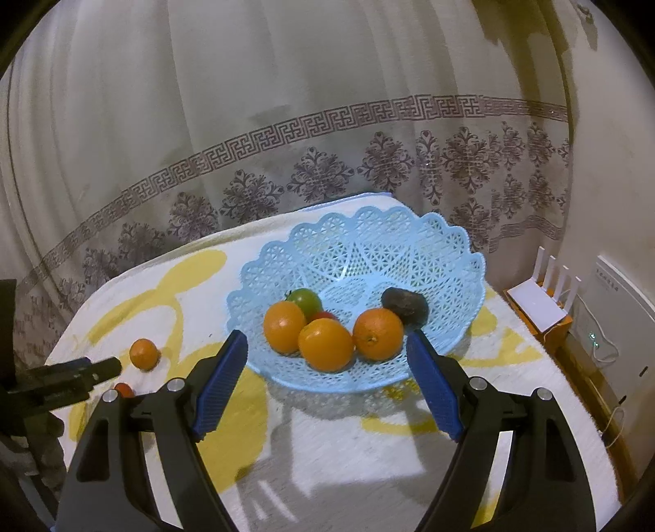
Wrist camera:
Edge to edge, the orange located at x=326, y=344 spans 1.4 in.
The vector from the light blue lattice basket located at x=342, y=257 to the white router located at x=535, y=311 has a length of 30.5 in.
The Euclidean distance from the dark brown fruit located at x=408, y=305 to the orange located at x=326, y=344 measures 2.8 in.
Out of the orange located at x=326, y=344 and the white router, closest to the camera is the orange.
